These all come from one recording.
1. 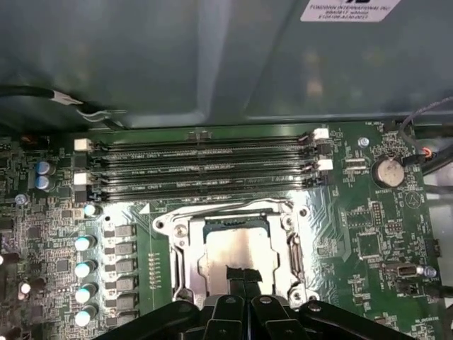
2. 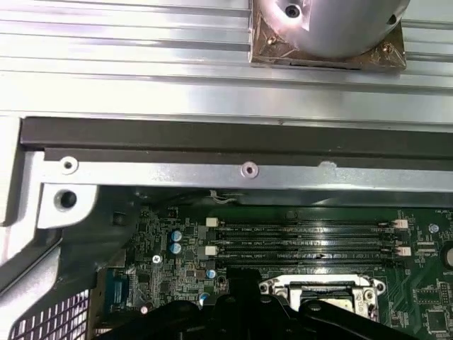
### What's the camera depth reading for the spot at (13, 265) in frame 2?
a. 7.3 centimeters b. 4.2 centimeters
a

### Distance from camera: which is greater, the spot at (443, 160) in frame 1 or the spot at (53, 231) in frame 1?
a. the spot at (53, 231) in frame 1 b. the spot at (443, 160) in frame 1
b

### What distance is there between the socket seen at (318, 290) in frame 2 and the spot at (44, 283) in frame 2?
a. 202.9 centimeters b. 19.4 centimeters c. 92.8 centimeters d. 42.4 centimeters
b

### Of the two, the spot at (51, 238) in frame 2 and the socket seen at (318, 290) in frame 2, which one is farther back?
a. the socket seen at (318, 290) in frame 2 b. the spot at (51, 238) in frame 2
a

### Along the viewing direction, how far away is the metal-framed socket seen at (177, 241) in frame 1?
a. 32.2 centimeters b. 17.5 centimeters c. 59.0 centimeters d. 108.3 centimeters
b

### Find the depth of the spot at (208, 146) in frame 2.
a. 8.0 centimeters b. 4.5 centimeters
a

